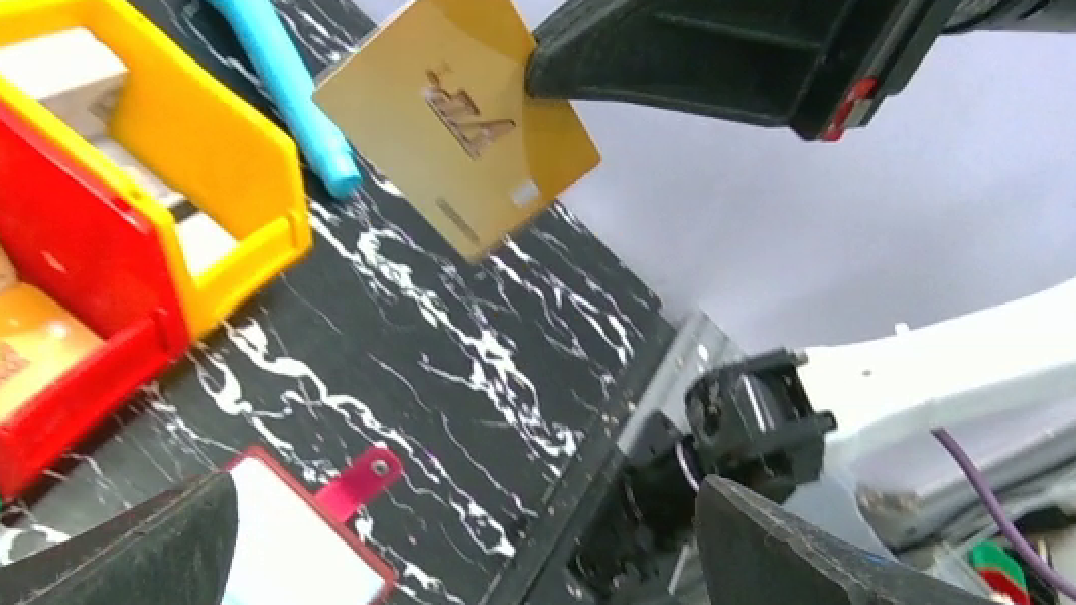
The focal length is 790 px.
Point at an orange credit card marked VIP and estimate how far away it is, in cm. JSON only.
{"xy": [430, 99], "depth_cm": 20.4}
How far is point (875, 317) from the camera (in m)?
0.715
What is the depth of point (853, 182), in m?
0.661
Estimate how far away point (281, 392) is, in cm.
44.7
